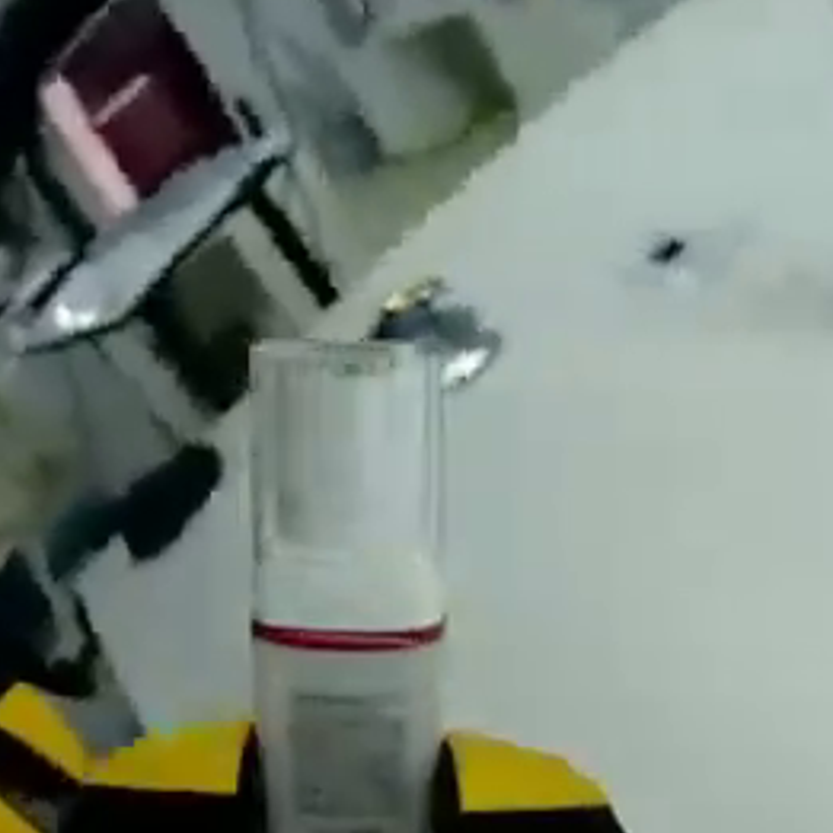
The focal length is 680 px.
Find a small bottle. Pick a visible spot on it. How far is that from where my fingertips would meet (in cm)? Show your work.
Where the fingertips would meet: pixel (410, 700), depth ≈ 12.8 cm
Small bottle: pixel (352, 598), depth ≈ 9.1 cm
Forward = object depth - fingertip depth = 9.1 - 12.8 = -3.7 cm
Right of the fingertips ≈ -1.2 cm
Down from the fingertips ≈ -3.1 cm
Straight-line distance = √(forward² + right² + down²) = √((-3.7)² + (-1.2)² + (-3.1)²) = 5.0 cm
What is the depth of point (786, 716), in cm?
15.6
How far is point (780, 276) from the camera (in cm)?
29.2
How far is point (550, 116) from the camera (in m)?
0.684
